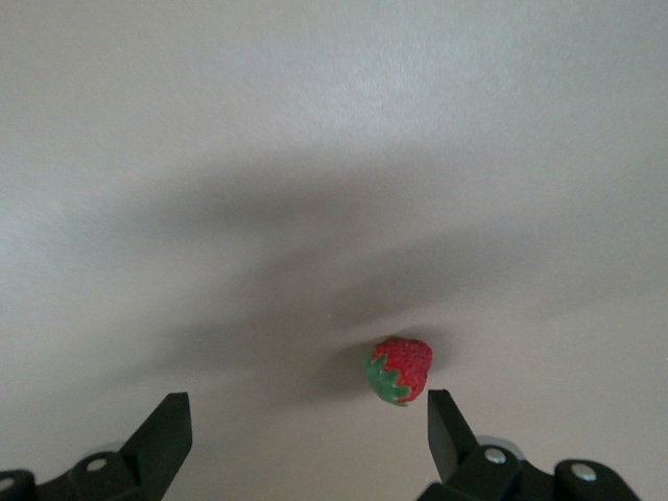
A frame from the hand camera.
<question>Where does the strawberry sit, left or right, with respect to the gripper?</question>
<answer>Right</answer>
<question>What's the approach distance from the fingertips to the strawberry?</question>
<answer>3.2 cm</answer>
